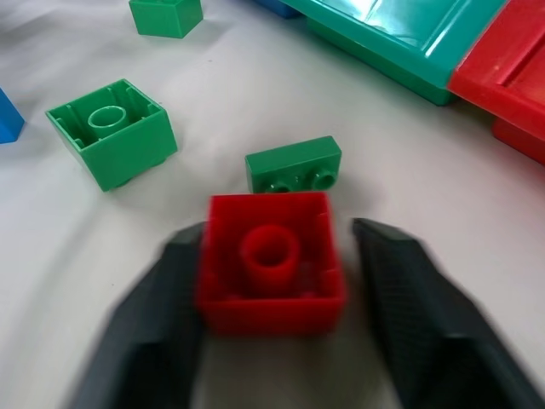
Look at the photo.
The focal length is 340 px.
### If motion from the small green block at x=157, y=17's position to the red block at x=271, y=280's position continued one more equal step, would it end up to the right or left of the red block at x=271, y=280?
Right

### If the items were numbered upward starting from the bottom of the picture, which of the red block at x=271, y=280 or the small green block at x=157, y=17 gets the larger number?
The small green block

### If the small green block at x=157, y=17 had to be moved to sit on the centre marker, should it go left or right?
Right

